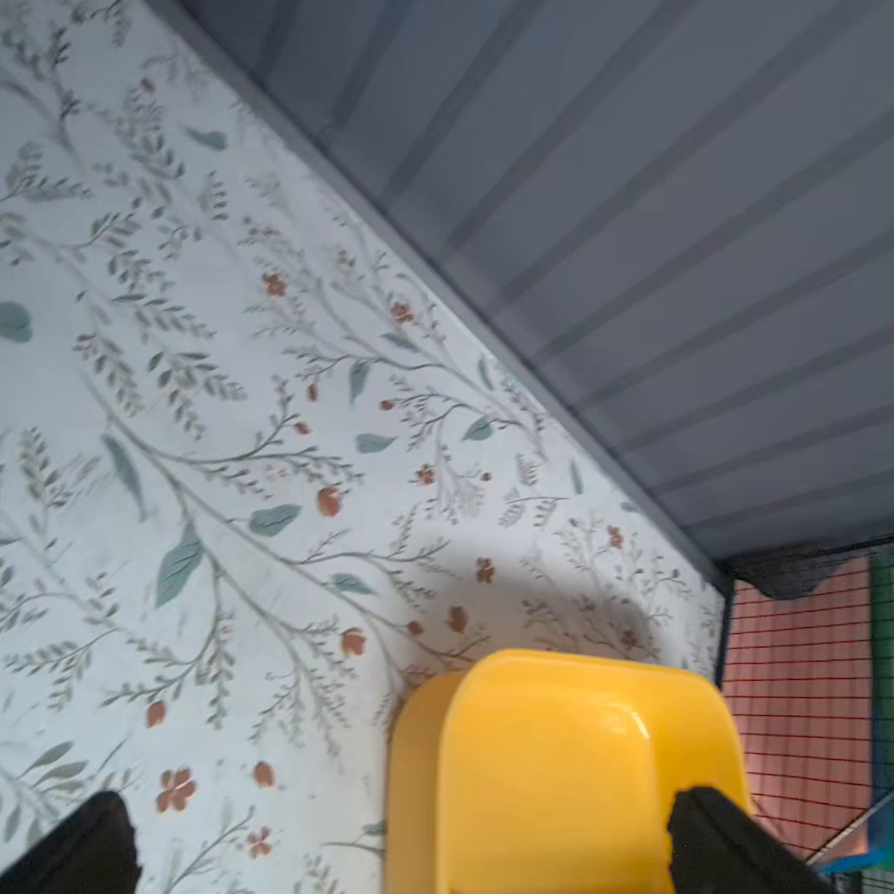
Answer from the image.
How far the fingers are from the box at [551, 780]?
A. 289 millimetres B. 201 millimetres C. 140 millimetres
Answer: A.
